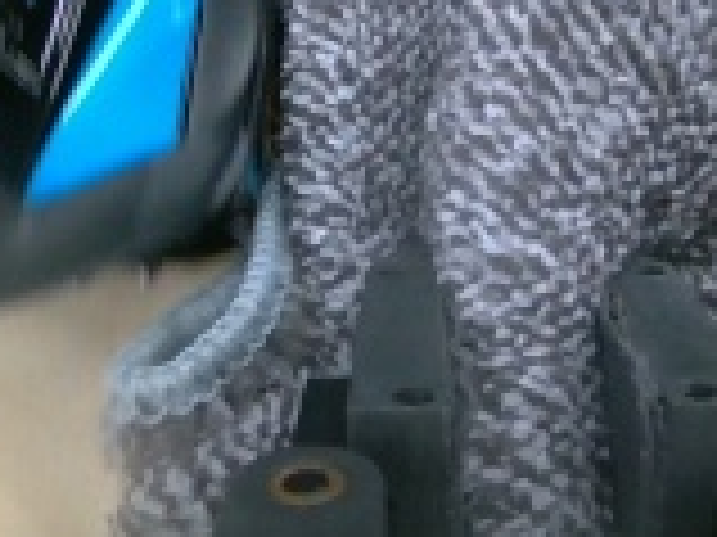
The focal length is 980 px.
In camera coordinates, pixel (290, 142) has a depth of 0.089 m.
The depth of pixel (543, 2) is 0.083 m.
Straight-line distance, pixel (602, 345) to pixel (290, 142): 0.033 m.
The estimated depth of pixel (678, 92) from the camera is 0.082 m.
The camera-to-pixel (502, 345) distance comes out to 0.081 m.
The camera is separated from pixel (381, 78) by 0.090 m.
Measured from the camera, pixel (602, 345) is 0.081 m away.
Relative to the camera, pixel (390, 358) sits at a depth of 0.074 m.
